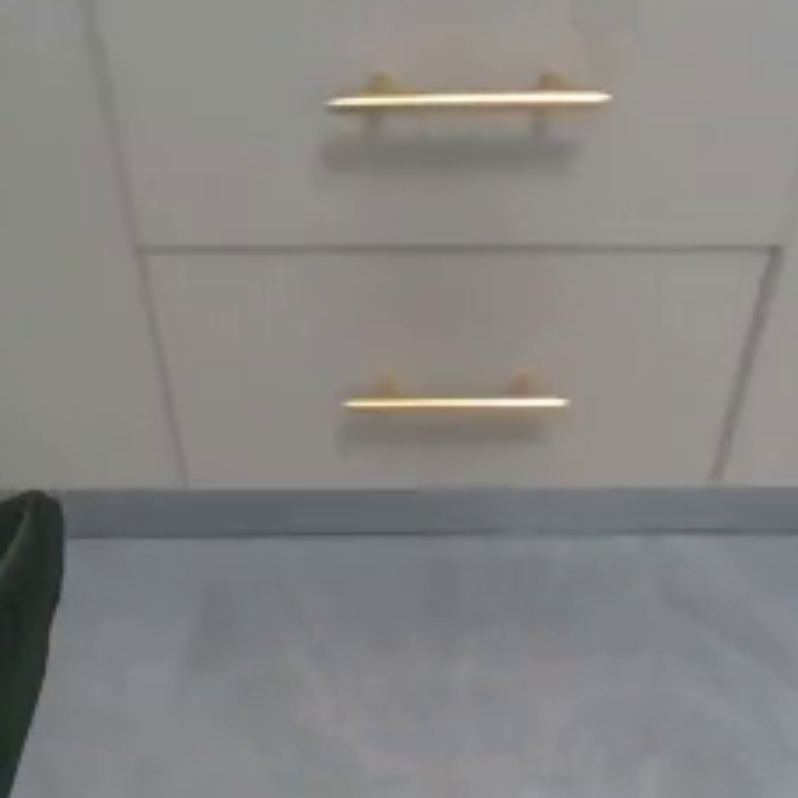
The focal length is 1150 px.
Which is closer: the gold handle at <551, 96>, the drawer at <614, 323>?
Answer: The gold handle
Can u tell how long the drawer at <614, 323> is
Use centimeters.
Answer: About 40.8 cm
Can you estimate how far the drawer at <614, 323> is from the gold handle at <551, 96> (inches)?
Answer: About 7.5 in
